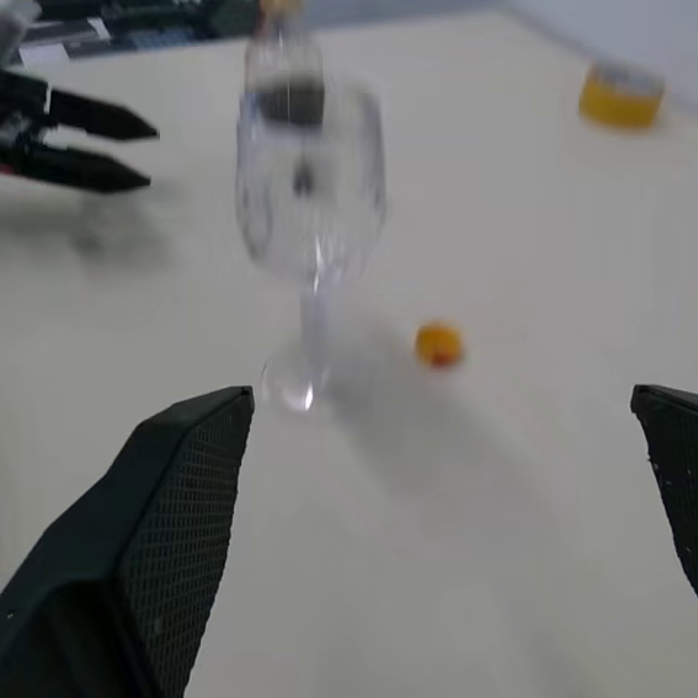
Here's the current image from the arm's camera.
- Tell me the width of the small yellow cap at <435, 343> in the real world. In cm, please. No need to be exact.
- ~3 cm
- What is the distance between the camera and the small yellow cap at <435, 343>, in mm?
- ~374 mm
